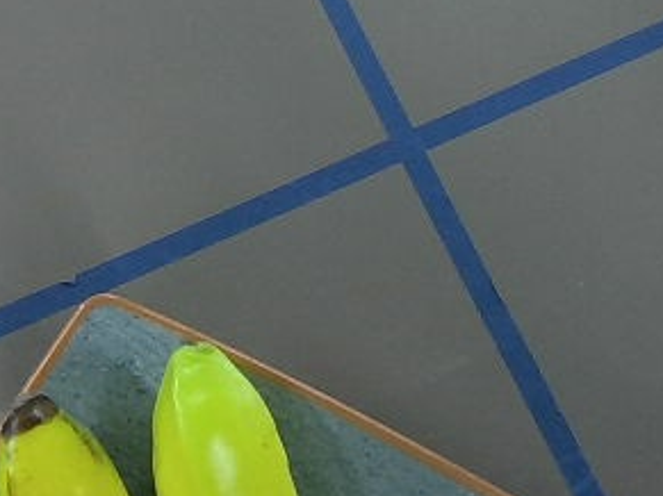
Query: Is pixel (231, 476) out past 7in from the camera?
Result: yes
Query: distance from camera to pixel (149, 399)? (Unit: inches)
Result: roughly 12.8in
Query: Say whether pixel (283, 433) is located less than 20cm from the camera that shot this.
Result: no
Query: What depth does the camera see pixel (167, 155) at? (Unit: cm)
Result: roughly 40.0cm
